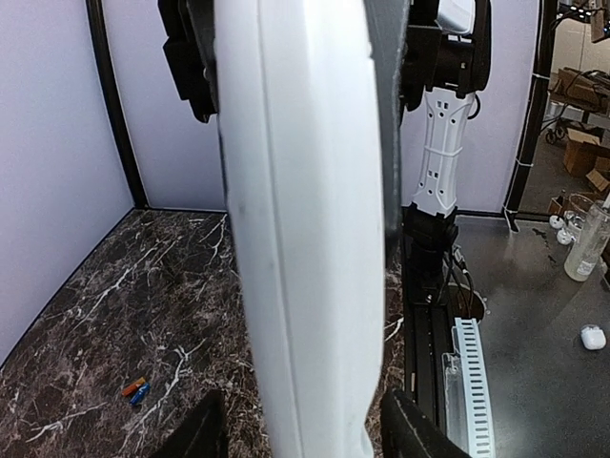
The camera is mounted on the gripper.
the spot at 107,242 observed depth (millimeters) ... 725
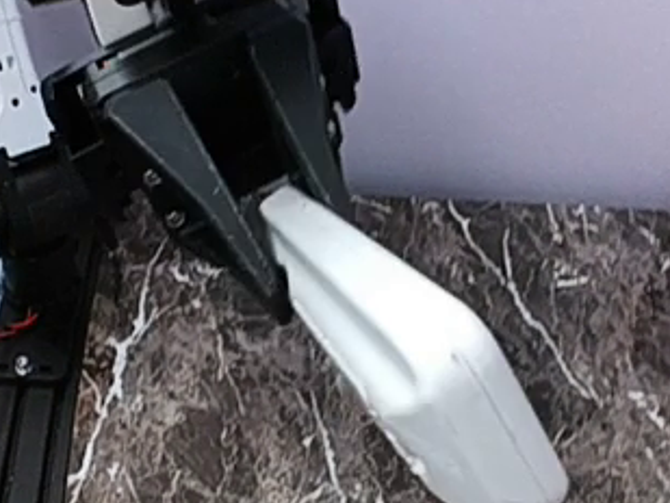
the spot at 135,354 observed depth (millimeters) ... 575
